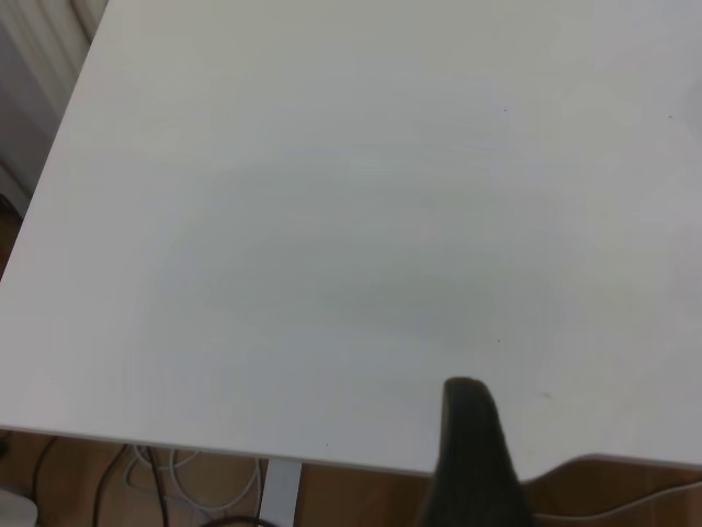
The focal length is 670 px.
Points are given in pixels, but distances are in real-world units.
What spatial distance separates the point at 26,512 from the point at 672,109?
130.0 cm

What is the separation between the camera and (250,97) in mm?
612

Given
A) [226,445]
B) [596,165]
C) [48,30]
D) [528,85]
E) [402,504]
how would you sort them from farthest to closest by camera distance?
[48,30]
[528,85]
[596,165]
[226,445]
[402,504]

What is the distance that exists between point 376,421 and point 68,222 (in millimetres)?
304

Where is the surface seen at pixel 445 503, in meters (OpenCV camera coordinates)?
(0.011, 0.030, 0.088)

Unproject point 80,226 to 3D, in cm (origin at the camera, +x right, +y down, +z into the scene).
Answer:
(-22.9, -3.7, 55.8)

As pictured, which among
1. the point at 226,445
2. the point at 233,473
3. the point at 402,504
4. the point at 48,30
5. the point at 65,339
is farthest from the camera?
the point at 233,473

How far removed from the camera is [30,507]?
4.288 ft

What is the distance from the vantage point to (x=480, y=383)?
1.541 feet

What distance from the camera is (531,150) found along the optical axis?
1.876 feet

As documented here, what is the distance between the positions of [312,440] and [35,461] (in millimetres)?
1209

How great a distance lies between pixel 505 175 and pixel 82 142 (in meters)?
0.369

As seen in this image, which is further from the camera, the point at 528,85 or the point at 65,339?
the point at 528,85

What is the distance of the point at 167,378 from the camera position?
49.4 centimetres

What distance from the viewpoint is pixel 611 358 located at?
48.7 centimetres

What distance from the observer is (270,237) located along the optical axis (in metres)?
0.545

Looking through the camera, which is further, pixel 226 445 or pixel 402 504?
pixel 226 445

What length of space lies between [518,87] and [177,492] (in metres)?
1.139

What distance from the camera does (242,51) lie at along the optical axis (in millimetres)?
638

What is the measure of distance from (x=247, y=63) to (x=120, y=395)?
1.068 ft

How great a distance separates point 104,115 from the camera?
610 millimetres

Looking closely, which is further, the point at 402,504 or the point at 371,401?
the point at 371,401

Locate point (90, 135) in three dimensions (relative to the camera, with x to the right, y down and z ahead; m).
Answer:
(-0.238, -0.121, 0.600)
